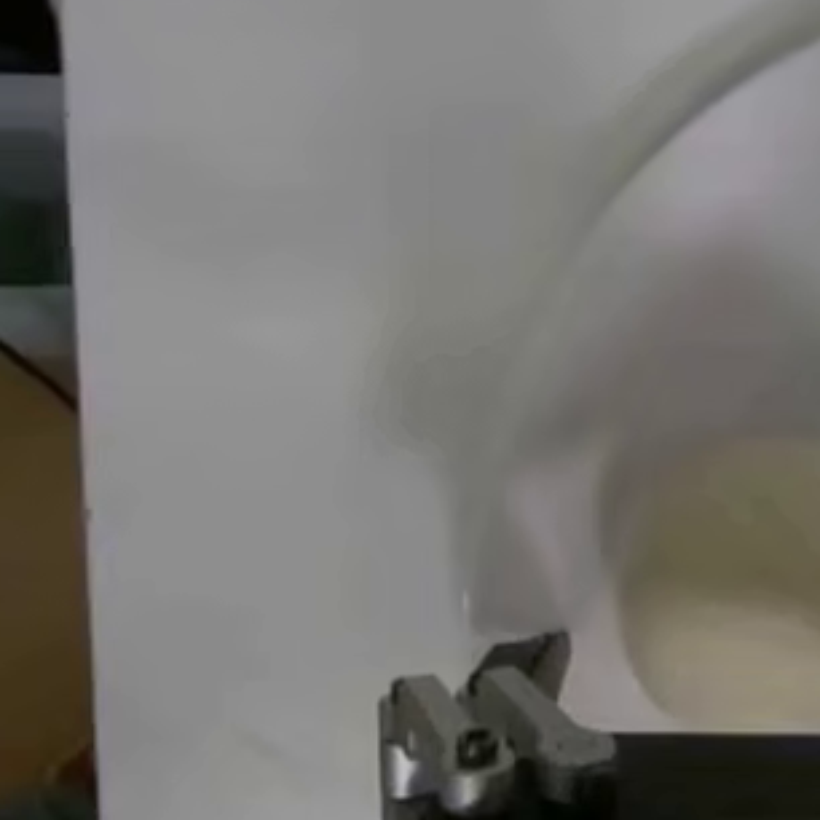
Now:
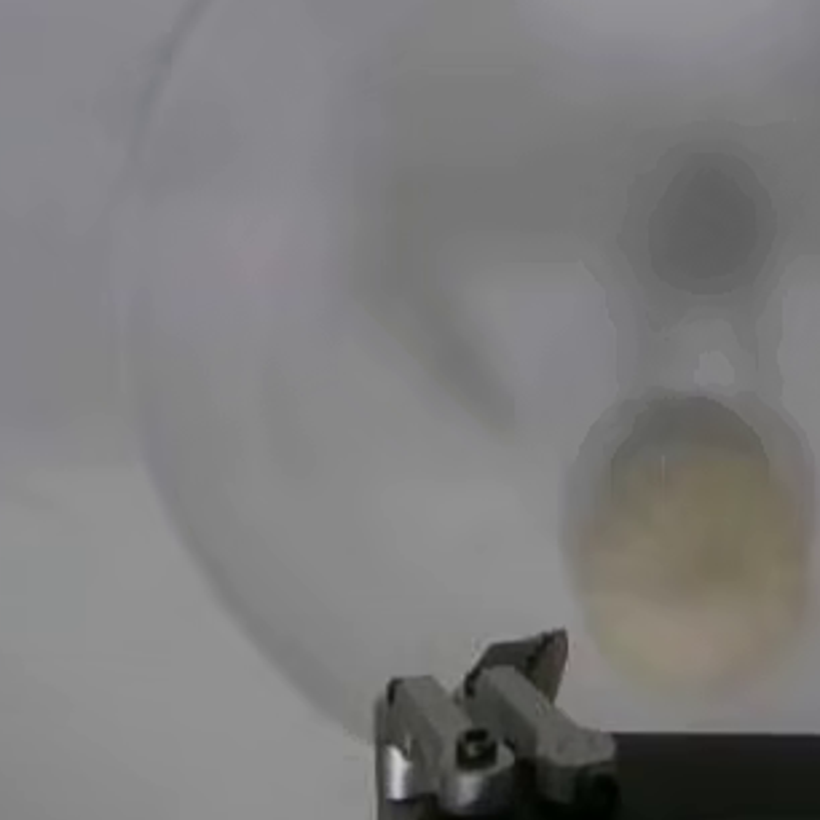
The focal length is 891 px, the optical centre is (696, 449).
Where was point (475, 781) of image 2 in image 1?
on the gripper
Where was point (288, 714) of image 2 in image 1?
out of view
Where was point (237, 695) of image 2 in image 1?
out of view
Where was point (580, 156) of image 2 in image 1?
out of view
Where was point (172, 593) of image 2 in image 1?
out of view
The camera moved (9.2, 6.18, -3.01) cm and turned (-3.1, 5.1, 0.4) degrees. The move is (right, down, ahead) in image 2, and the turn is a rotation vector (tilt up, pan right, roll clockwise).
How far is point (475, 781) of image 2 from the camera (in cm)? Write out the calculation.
Same point in image 1: it moves with the camera, so can't triangulate
Estimated depth ≈ 14.0 cm
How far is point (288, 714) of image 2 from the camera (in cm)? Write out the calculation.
Same point in image 1: out of view, so can't triangulate
Estimated depth ≈ 29.8 cm
